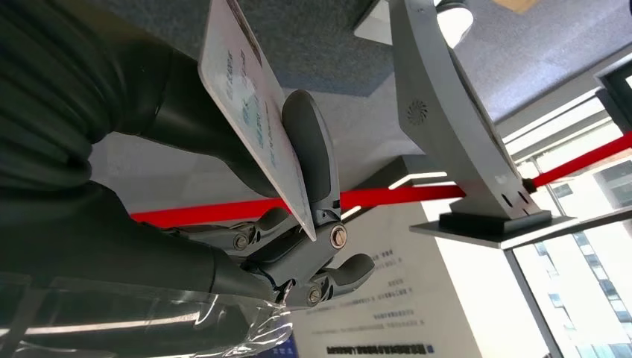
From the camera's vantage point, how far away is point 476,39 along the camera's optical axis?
1862 millimetres

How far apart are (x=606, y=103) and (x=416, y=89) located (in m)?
2.82

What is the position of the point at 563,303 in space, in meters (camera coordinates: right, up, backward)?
(2.647, -1.275, -3.377)

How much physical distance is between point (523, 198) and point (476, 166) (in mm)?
209

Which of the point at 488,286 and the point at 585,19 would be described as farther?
the point at 488,286

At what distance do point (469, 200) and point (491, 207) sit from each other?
77mm

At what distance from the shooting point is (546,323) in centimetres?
344.7

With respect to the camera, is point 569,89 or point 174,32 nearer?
point 174,32

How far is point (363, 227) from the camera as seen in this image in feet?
12.87

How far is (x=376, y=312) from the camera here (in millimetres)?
3714

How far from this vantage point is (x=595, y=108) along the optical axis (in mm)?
2990

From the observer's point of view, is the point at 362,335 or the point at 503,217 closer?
the point at 503,217

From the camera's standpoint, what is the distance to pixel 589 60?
259.7cm

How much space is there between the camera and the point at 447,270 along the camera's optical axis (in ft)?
9.90

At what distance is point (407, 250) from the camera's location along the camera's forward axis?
338.1 cm

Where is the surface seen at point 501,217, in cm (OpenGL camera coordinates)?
(57.6, -10.5, -98.2)

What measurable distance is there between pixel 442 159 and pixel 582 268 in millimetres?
3220

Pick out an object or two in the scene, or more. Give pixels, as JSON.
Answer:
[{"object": "white printed ID card", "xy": [250, 98]}]
